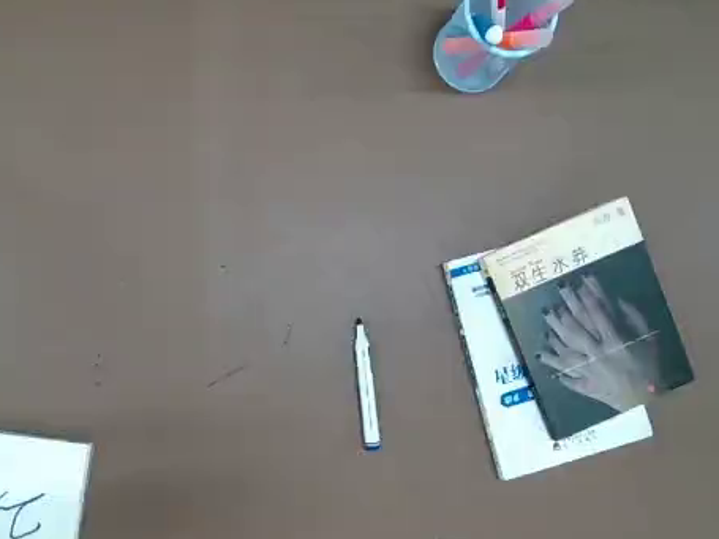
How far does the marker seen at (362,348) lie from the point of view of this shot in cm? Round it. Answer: 64
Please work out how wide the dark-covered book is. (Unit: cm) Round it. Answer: 16
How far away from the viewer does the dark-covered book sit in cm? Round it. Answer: 63
